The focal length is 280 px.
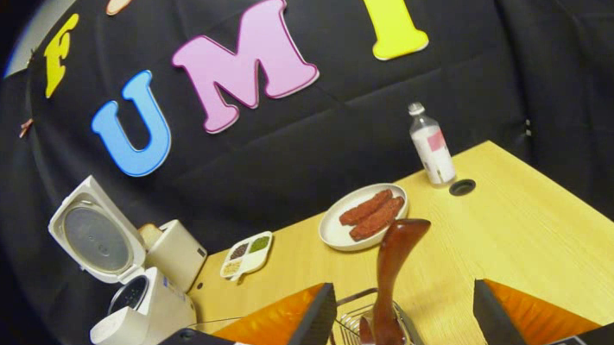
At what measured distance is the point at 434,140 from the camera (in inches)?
17.80

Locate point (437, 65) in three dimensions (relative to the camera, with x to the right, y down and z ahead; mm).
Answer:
(324, -323, 617)

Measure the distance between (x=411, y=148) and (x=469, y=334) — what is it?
58.3cm

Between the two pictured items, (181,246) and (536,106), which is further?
(181,246)

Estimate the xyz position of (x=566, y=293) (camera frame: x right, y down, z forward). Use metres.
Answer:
(0.261, 0.163, 0.169)

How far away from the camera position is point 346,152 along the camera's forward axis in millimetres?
733

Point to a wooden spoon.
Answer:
[392,279]

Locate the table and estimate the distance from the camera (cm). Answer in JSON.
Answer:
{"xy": [582, 262], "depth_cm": 18.2}

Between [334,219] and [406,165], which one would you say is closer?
[334,219]

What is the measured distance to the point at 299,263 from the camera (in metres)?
0.545

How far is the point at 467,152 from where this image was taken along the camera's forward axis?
1.831ft

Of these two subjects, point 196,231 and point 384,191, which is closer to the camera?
point 384,191

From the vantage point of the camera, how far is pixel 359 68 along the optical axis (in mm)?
646

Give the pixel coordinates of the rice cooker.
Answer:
[136, 309]

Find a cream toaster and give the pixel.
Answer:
(174, 253)

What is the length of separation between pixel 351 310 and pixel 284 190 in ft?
1.574

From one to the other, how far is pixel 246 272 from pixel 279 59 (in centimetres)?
58.9

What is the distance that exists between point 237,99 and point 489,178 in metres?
0.642

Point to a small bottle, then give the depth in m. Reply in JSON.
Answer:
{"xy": [432, 144], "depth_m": 0.456}

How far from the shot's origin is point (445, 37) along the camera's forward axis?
58.2 centimetres

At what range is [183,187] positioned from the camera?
824 millimetres

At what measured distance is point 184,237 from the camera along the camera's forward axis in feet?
2.531
